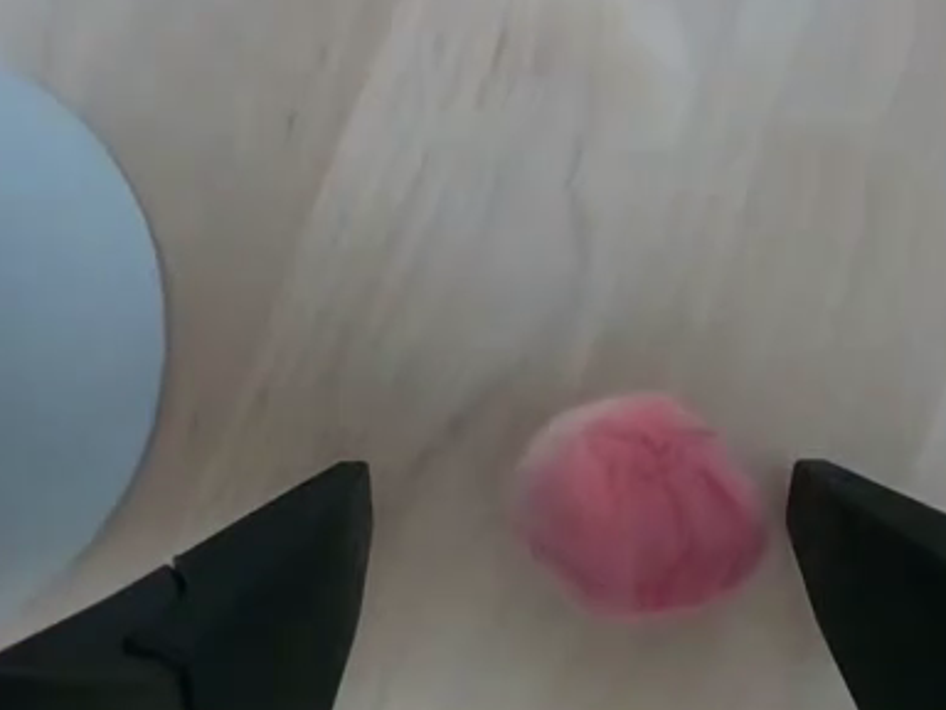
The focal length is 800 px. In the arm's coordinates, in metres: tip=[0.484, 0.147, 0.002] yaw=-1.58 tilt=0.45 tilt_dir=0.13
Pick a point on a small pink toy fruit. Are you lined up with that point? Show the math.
Small pink toy fruit: pixel (641, 501)
Spot straight below the gripper: (589, 502)
Gap right in the image ≈ 0.007 m
Gap up in the image ≈ 0.000 m
Image right, in the arm's axes = (cos(yaw), sin(yaw)) = (cos(-1.58), sin(-1.58)) = (-0.009, -1.000)
Image up, in the arm's axes = (-sin(yaw), cos(yaw)) = (1.000, -0.009)
Move = gap right × image right + gap up × image up = 0.007 × (-0.009, -1.000) + 0.000 × (1.000, -0.009) = (0.000, -0.007) m
Goal = tip + move = (0.484, 0.147) + (0.000, -0.007) = (0.484, 0.140) m
Distance to move = √(0.000² + (-0.007)²) = 0.007 m
Lined up (within 0.02 m)? 0.007 < 0.02, so yes
